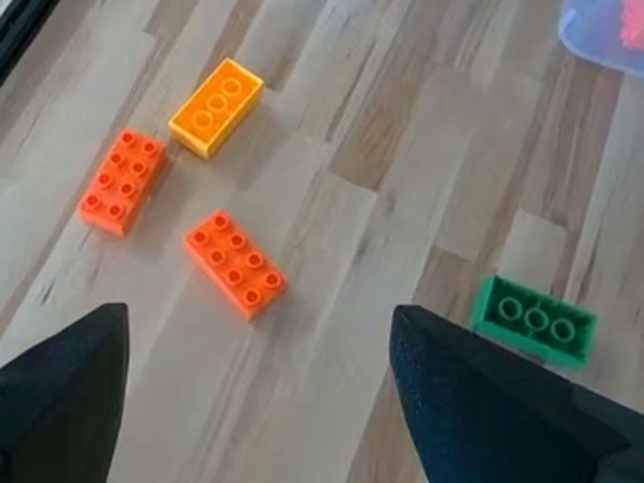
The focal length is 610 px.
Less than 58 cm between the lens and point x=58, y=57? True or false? true
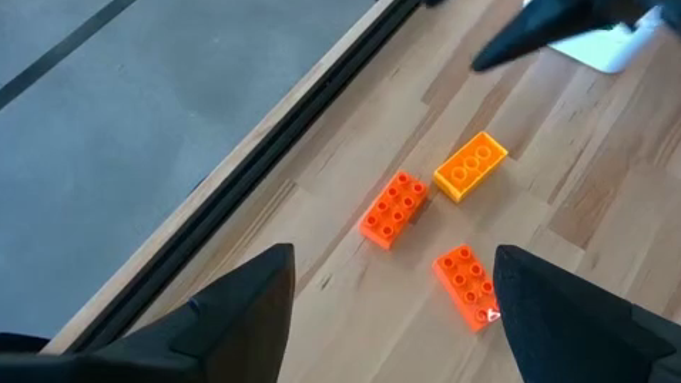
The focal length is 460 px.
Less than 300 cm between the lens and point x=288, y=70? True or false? true
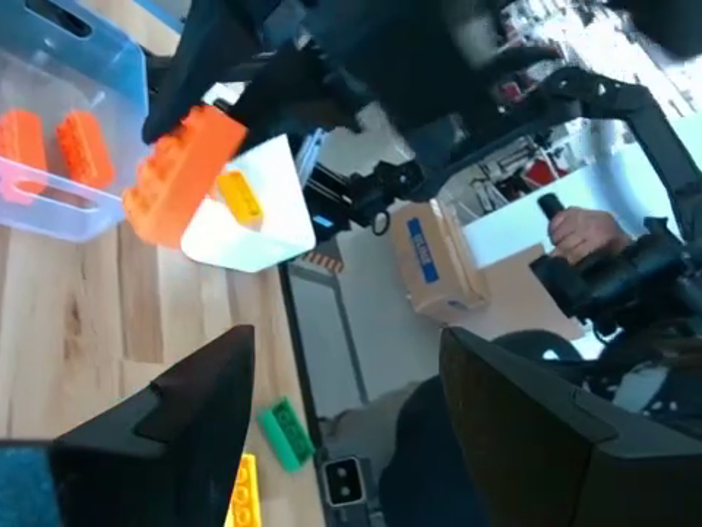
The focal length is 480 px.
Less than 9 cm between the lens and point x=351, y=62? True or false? false
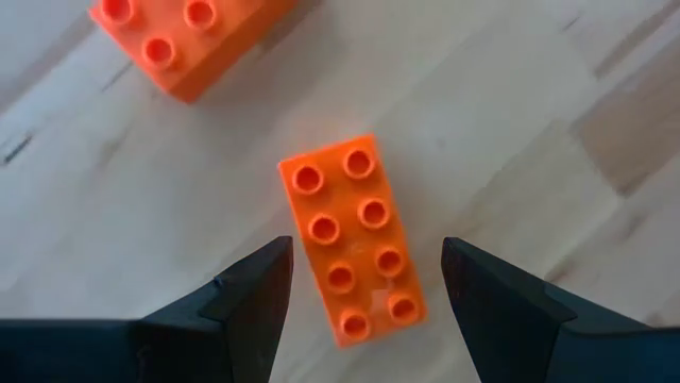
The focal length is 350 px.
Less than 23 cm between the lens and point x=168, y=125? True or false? true
